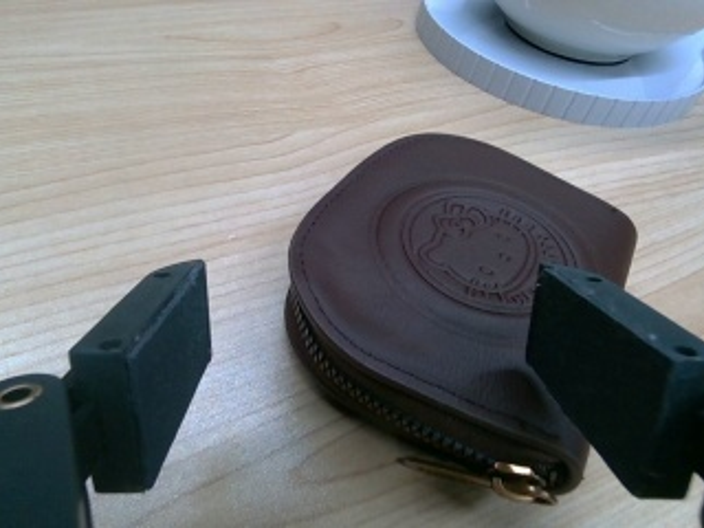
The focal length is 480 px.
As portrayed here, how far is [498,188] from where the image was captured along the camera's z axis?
156 mm

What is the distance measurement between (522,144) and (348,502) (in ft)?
0.58

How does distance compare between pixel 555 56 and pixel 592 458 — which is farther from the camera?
pixel 555 56

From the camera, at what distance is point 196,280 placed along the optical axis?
8.9 centimetres

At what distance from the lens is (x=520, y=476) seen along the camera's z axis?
103 mm

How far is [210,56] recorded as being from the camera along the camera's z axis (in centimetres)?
23.2

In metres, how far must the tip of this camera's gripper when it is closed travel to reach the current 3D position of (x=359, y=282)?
0.008

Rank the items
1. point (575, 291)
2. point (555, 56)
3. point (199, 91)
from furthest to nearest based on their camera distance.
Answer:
1. point (555, 56)
2. point (199, 91)
3. point (575, 291)

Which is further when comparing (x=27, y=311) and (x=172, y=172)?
(x=172, y=172)

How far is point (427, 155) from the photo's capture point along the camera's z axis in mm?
162

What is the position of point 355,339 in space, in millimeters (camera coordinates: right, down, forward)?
(1, 17, 110)

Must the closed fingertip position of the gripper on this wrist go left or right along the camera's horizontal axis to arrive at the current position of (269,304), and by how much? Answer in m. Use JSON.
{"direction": "left", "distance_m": 0.029}

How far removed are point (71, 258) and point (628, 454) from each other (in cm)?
14.9

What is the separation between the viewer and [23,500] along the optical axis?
0.04m

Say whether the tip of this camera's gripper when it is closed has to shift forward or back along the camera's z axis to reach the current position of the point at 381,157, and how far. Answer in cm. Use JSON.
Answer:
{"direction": "forward", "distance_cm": 4.5}

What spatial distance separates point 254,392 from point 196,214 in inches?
2.73

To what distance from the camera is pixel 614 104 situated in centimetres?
24.2

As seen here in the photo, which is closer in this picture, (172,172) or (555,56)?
(172,172)

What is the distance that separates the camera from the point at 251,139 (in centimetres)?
19.5

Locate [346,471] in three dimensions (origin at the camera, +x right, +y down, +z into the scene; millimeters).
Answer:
(-2, 51, 118)

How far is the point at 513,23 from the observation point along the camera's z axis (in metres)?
0.27

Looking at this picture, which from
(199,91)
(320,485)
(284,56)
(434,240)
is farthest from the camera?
(284,56)

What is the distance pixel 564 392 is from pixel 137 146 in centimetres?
16.7

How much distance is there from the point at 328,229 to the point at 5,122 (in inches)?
5.69

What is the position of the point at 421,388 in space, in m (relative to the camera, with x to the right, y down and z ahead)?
(0.015, 0.027, 0.105)

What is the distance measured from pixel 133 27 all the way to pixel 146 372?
236 mm

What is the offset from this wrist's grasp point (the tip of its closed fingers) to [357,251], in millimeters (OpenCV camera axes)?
(-2, -10, 14)
